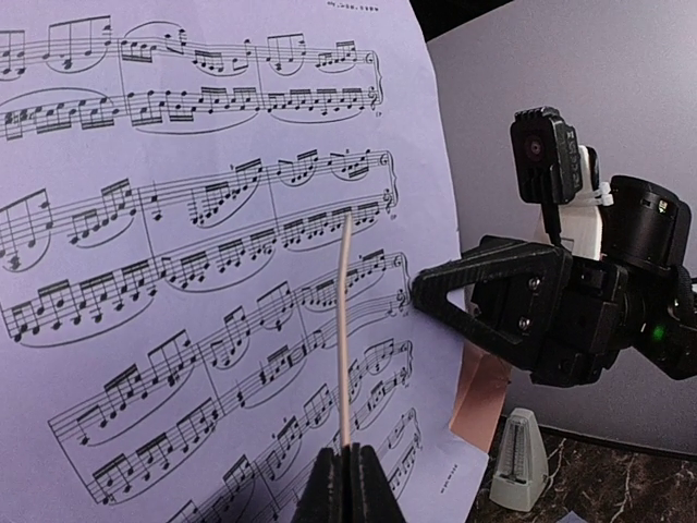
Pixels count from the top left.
* **closest between the spot at [34, 198] and the spot at [598, 386]:** The spot at [34, 198].
* **closest between the spot at [650, 235] and the spot at [102, 34]:** The spot at [102, 34].
* **closest between the spot at [143, 86] and the spot at [363, 121]:** The spot at [143, 86].
